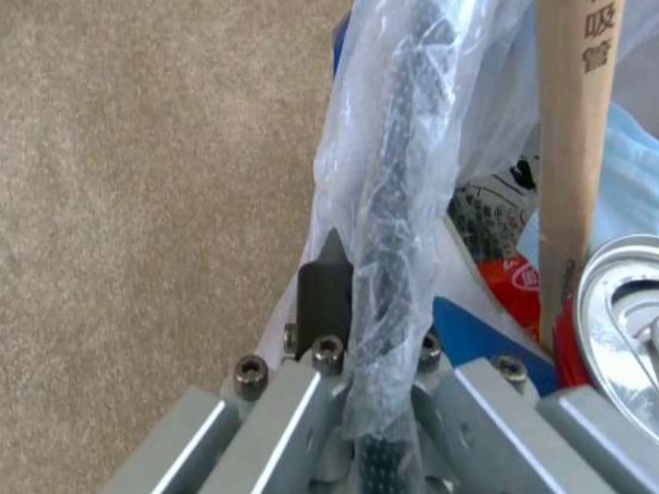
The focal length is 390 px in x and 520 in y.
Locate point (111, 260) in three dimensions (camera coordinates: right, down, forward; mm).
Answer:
(-234, 10, 397)

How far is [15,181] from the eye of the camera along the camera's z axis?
1.301 feet

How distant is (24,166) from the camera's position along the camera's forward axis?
15.89 inches

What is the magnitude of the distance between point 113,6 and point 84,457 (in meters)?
0.41

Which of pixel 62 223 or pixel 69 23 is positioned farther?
pixel 69 23

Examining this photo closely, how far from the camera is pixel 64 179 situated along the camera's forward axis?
1.343 ft

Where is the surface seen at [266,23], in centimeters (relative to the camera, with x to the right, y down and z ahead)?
(-8.9, -23.7, 54.0)

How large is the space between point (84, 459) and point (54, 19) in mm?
400

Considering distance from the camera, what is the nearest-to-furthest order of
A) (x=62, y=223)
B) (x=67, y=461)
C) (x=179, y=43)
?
1. (x=67, y=461)
2. (x=62, y=223)
3. (x=179, y=43)

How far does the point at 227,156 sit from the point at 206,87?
8.1cm

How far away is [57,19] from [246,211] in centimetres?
30.3

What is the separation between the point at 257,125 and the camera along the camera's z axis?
0.49 metres

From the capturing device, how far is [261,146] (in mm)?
481

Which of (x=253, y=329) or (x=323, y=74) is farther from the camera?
(x=323, y=74)

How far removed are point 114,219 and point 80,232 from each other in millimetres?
35

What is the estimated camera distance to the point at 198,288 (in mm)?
412

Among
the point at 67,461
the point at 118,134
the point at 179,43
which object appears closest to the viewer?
the point at 67,461

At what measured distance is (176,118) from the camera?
1.520 ft

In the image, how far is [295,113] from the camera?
0.51 meters

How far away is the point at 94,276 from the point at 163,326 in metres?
0.08

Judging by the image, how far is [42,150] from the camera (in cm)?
41.3

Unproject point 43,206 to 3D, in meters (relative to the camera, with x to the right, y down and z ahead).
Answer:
(-0.308, -0.033, 0.396)
